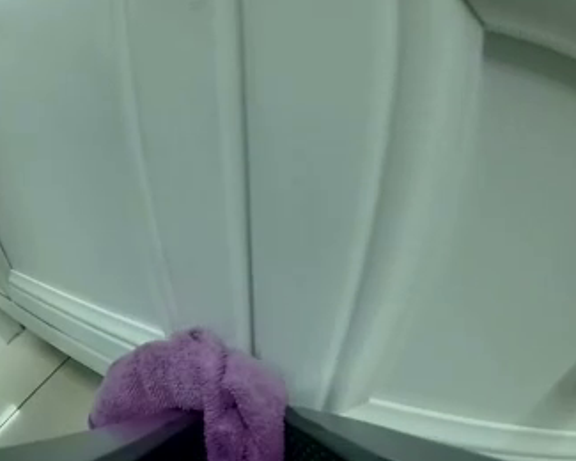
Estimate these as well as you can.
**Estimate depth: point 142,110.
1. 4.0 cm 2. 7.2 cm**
2. 7.2 cm

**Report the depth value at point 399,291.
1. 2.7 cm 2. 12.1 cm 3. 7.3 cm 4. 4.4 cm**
3. 7.3 cm

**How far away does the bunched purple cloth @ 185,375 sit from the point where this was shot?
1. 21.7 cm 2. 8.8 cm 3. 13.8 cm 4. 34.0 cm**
2. 8.8 cm

